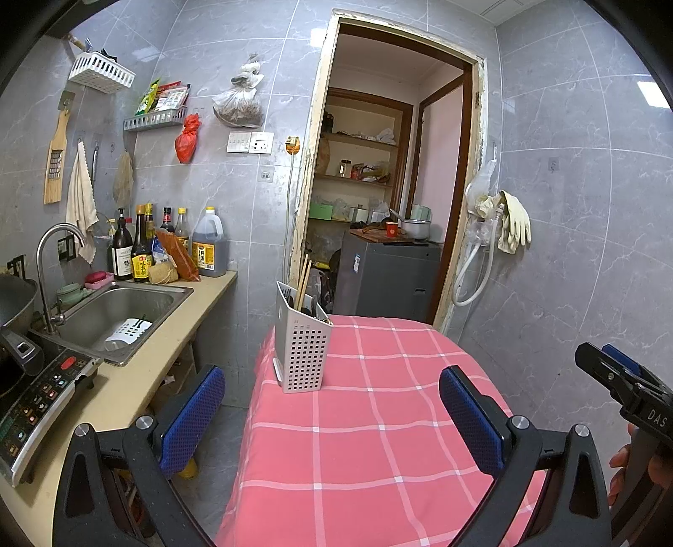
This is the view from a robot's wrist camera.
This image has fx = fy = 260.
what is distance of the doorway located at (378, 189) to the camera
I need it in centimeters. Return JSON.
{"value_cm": 215.2}
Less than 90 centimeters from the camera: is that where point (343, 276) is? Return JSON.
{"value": false}
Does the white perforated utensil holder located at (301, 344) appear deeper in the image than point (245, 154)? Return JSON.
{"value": false}
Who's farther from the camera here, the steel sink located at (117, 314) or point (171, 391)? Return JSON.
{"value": "point (171, 391)"}
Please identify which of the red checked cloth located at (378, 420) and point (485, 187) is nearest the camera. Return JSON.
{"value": "red checked cloth located at (378, 420)"}
